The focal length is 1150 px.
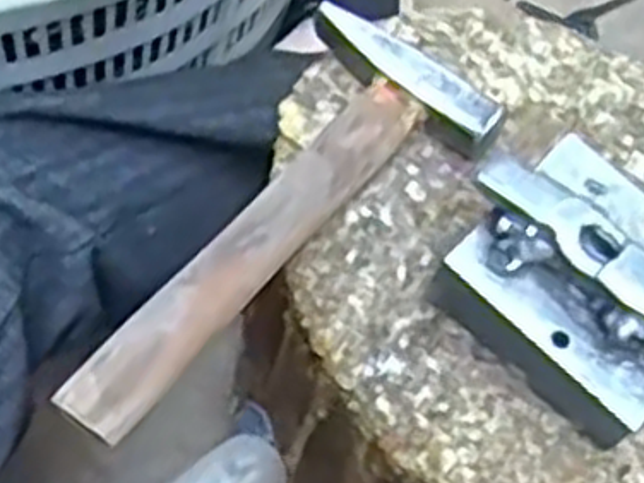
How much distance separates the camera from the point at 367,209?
1.547 ft

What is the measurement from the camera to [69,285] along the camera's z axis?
1.743 feet

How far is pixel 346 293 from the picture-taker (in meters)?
0.455

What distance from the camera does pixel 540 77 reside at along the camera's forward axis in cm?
51.5

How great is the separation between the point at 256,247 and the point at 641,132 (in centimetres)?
18.7

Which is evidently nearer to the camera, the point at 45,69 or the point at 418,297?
the point at 418,297

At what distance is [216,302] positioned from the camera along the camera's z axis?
0.428 meters

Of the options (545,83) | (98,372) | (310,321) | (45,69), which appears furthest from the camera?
(45,69)

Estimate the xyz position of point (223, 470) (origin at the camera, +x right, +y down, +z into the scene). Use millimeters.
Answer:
(-21, 49, 243)

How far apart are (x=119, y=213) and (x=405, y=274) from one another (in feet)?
0.593

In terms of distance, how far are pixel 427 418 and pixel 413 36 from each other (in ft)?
0.589

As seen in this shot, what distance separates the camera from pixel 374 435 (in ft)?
1.444

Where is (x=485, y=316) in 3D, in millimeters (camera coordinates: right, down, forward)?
(63, 29, 439)

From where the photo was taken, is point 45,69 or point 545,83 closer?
point 545,83

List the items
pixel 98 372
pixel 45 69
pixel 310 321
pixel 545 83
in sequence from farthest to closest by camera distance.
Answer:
pixel 45 69 → pixel 545 83 → pixel 310 321 → pixel 98 372

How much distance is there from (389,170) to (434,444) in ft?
0.383

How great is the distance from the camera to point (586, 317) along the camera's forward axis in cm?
42.4

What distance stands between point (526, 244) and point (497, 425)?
7.2 cm

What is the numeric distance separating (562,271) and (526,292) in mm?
16

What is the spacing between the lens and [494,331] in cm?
43.9

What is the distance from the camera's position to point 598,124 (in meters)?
0.507

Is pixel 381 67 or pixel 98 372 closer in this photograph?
pixel 98 372

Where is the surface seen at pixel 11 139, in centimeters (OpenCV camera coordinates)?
(-14.5, -4.8, 53.4)
